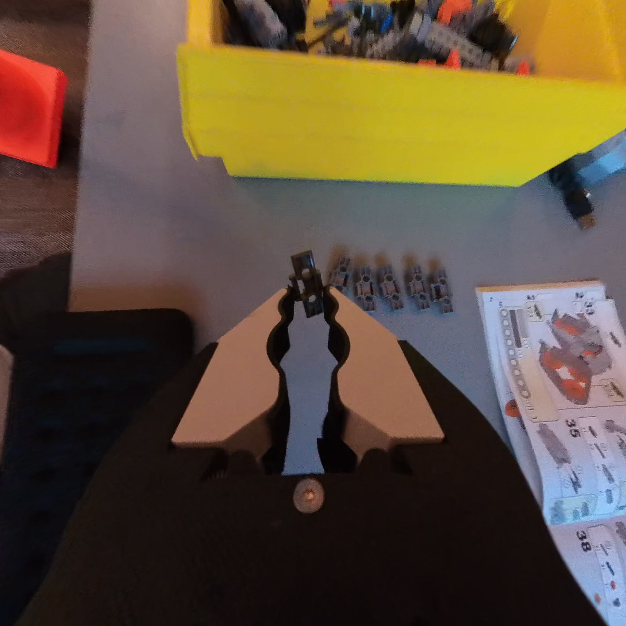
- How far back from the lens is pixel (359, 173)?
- 213 mm
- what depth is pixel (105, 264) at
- 188 mm
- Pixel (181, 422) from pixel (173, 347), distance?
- 116 mm
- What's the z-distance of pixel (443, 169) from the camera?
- 211 mm
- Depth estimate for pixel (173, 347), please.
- 169 mm
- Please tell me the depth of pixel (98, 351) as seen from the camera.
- 161 mm
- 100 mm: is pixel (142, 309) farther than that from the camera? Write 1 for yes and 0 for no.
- 1
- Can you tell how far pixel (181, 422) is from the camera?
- 68 mm
